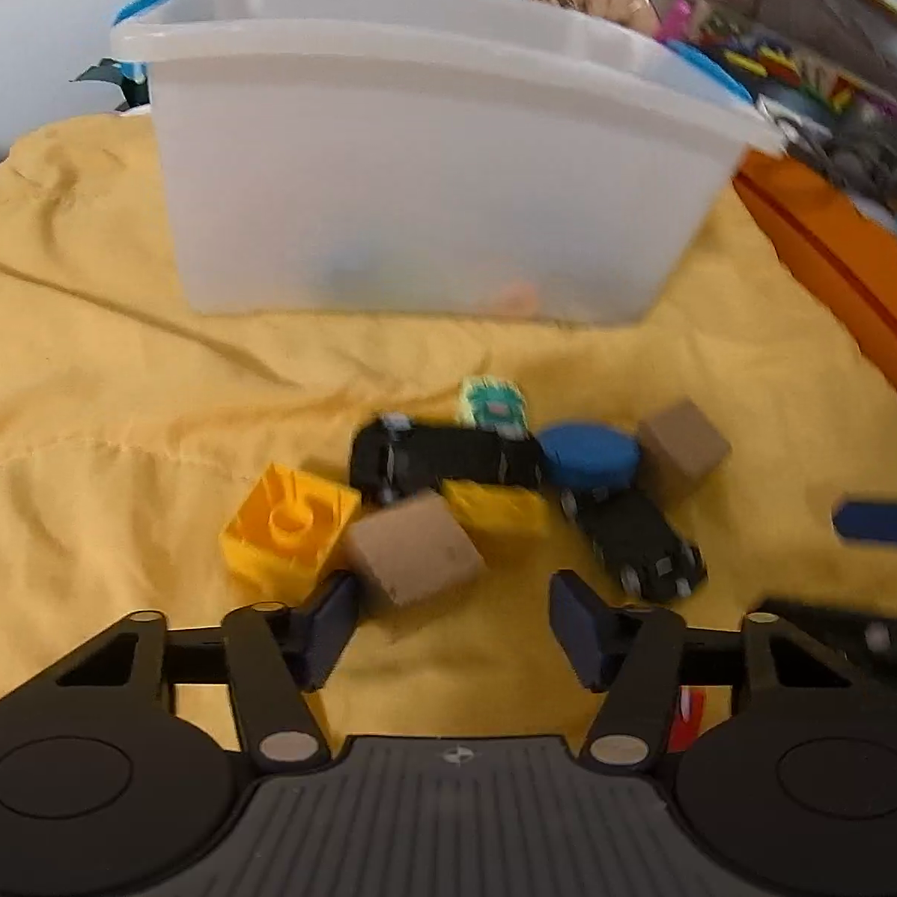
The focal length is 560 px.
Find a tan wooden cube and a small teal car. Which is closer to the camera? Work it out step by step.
Tan wooden cube: pixel (416, 557), depth: about 14.2 cm
Small teal car: pixel (495, 403), depth: about 20.3 cm
Comparison: 14.2 < 20.3
Closer: tan wooden cube
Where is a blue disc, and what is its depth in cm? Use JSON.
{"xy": [588, 455], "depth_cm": 19.1}
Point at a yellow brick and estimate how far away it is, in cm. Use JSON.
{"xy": [285, 527], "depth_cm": 15.0}
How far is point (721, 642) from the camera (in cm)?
8.5
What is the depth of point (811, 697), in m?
0.063
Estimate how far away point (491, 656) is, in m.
0.157
